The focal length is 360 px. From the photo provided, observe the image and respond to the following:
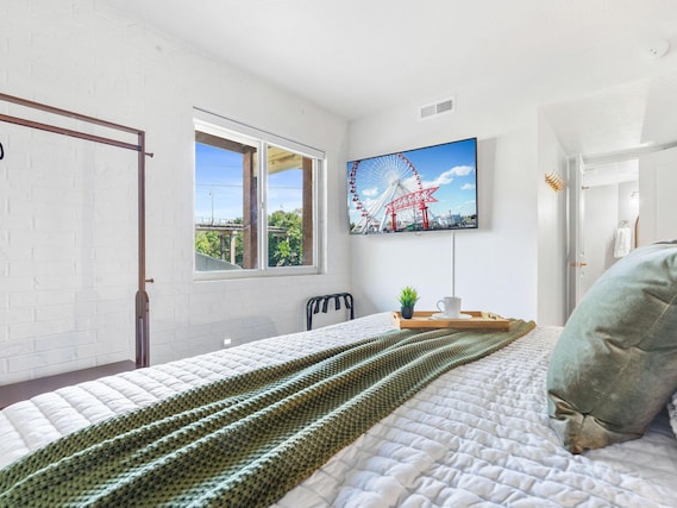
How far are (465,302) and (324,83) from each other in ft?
7.50

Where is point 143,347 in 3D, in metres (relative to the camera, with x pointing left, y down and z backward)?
(1.12, 0.54, -2.13)

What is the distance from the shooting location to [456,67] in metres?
2.82

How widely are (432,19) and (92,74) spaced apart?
208 centimetres

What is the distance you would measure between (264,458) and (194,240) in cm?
228

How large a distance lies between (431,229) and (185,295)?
208 centimetres

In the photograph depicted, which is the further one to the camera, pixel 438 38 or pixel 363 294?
pixel 363 294

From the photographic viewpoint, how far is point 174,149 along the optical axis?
8.37 ft

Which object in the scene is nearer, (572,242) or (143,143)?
(143,143)

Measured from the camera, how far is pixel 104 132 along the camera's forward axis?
2.21 metres

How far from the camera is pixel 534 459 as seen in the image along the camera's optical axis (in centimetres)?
64

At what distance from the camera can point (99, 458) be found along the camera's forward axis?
634mm

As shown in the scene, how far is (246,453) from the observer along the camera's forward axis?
66 cm

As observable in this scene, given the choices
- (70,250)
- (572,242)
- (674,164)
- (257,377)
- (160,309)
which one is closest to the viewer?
(257,377)

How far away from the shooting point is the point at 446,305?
1863mm

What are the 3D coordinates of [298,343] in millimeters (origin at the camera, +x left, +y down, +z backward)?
(163, 365, -1478)

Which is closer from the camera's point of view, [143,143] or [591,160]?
[143,143]

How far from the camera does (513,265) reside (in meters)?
2.89

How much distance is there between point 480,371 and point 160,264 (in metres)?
2.13

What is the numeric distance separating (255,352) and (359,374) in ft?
1.62

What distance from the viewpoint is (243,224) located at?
122 inches

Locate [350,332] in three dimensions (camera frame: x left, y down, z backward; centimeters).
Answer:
(-6, 37, -167)

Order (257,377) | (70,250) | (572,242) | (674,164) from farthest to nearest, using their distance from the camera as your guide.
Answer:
(572,242) → (674,164) → (70,250) → (257,377)
